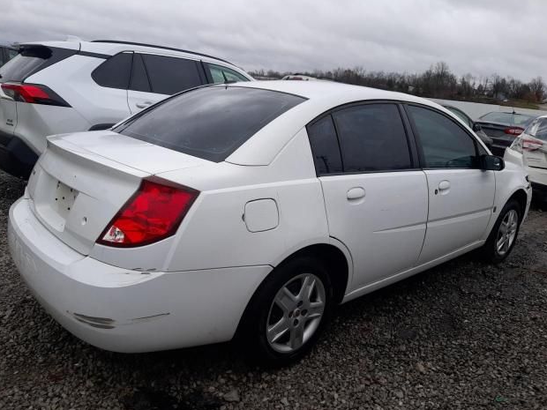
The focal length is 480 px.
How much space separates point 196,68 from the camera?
594 centimetres

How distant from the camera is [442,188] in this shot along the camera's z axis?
3306mm

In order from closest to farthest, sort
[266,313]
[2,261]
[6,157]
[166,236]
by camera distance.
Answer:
[166,236] < [266,313] < [2,261] < [6,157]

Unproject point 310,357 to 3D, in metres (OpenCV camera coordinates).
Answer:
(0.21, 0.88, 2.76)

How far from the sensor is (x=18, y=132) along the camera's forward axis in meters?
4.53

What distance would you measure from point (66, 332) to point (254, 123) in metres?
1.60

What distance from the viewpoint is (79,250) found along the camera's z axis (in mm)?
2137

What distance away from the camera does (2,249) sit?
3.78 m

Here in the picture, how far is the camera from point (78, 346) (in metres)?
2.65

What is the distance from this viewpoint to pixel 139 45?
17.9 feet

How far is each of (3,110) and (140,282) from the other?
11.9ft

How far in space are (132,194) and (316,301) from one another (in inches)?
47.1

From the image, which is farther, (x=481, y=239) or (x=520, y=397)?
(x=481, y=239)

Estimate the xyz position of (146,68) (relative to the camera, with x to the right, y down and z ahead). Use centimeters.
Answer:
(-143, -155, 544)

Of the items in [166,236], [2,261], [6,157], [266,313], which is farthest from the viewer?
[6,157]

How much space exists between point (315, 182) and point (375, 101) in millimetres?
928

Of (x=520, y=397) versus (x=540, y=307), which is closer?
(x=520, y=397)

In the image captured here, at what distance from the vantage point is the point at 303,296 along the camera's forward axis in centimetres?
256

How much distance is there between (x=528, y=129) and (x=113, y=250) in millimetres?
7050

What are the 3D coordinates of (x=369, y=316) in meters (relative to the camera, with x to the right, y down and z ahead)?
(0.66, 0.77, 3.32)

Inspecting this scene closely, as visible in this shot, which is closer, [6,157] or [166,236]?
[166,236]

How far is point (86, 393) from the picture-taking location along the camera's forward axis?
7.52ft

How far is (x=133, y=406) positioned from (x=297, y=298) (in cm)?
94
